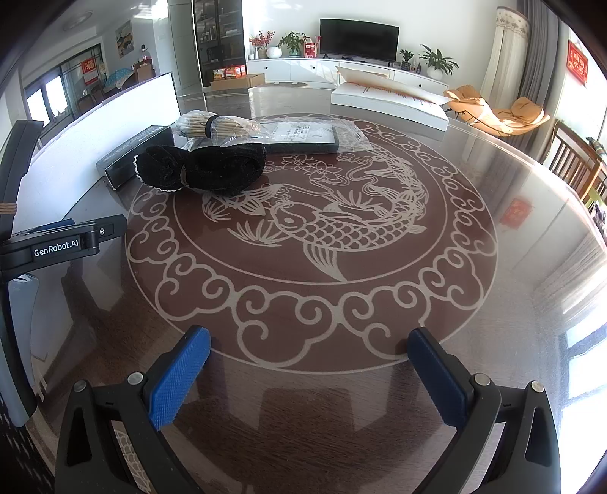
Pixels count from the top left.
Query: How far away does the surface at (x=413, y=132) sit from the point where this was shot?
[a] 89.7 centimeters
[b] 28.1 centimeters
[c] 15.7 centimeters
[d] 50.2 centimeters
Result: [b] 28.1 centimeters
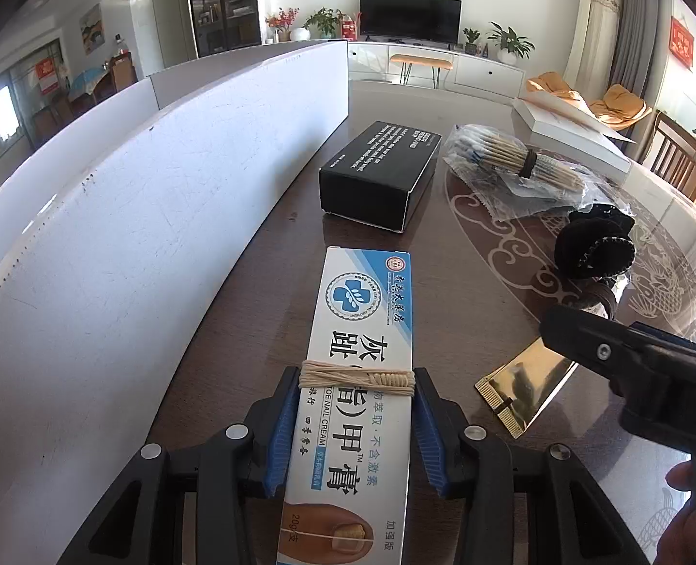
Query: How far away does the surface at (x=286, y=183) sit from the point where this was shot?
[a] 22.1 centimeters
[b] 36.7 centimeters
Result: [a] 22.1 centimeters
